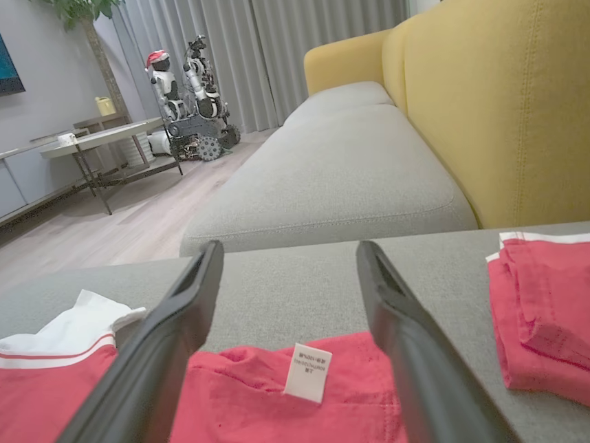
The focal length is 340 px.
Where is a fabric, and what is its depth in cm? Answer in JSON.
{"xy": [238, 409], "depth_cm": 21.4}
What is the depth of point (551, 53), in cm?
39.4
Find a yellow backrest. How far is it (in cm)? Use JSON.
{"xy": [558, 93], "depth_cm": 40.6}
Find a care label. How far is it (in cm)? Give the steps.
Pixel: (311, 359)
Edge pixels: (302, 397), (314, 348)
Span in pixels = √((314 - 302)² + (397 - 348)²) = 50 px
Real span ≈ 3.2 cm
Depth = focal length × real span / span in pixels = 340 × 3.2 / 50 = 21.8 cm
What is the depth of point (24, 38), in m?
2.524
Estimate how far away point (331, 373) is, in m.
0.235
